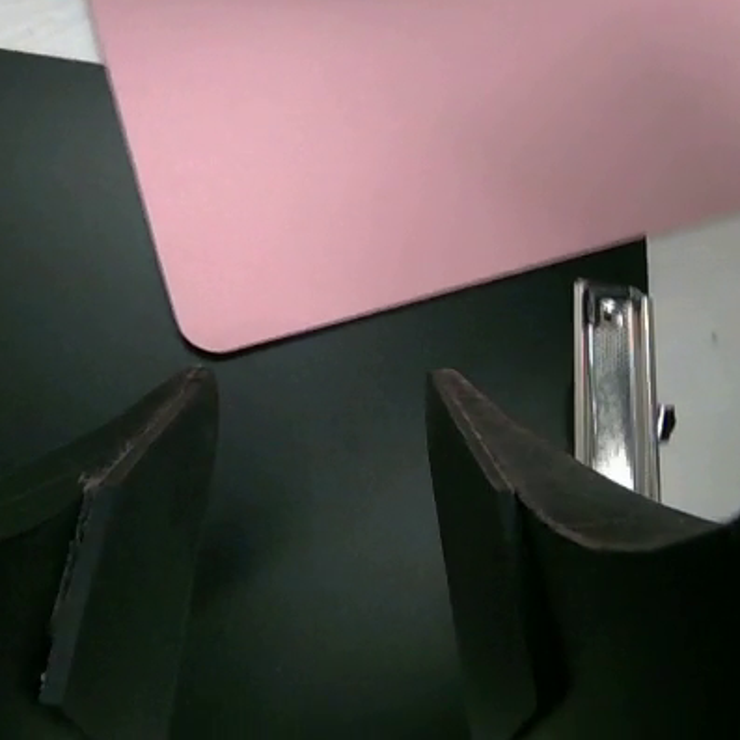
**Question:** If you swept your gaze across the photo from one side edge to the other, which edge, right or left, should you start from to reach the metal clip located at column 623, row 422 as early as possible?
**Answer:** right

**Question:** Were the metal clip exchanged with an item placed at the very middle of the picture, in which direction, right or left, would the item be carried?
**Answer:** right

